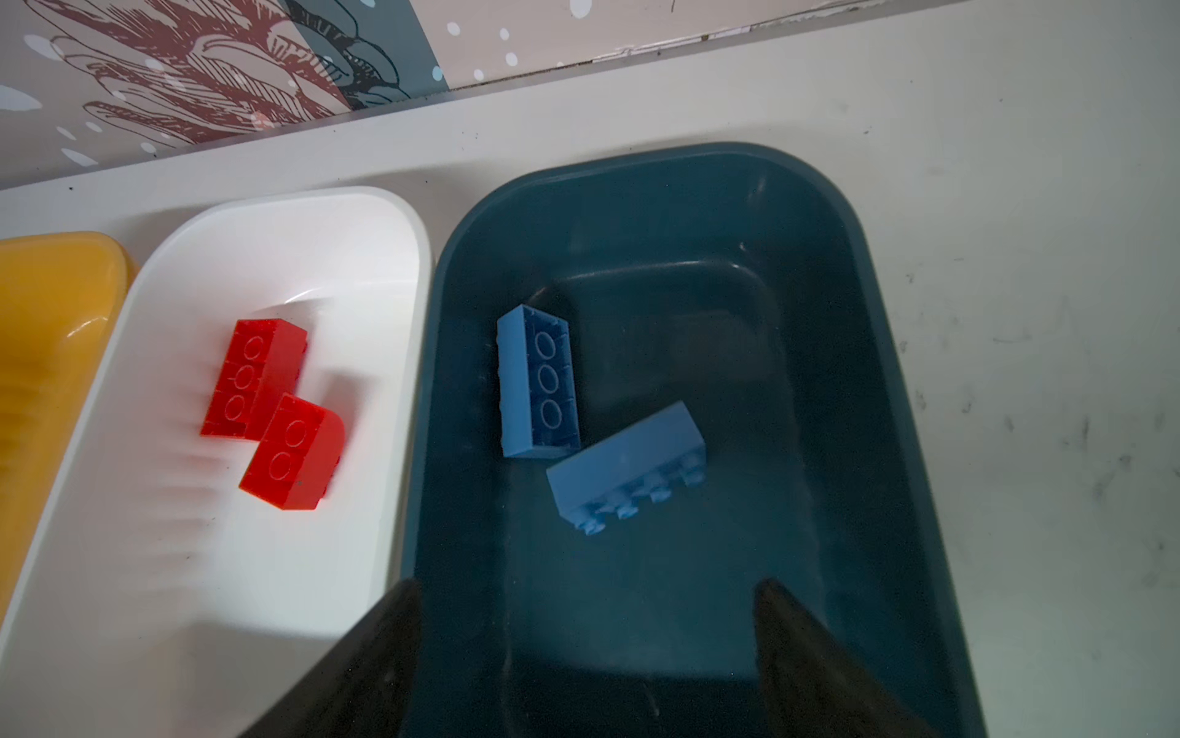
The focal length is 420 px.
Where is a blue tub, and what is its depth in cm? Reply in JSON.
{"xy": [694, 254], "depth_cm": 21.2}
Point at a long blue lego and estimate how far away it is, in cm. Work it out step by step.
Pixel: (653, 454)
Edges: (557, 508), (701, 436)
Size in pixels = sqrt((701 - 557)^2 + (508 - 436)^2) = 161 px
True size: about 6.4 cm
Depth = focal length * true size / size in pixels = 420 * 6.4 / 161 = 16.7 cm
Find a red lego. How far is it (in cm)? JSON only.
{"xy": [268, 344], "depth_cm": 23.1}
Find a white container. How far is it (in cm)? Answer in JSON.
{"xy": [186, 595], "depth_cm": 21.3}
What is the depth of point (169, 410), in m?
0.213
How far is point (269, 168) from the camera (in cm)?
31.0
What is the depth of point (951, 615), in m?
0.111
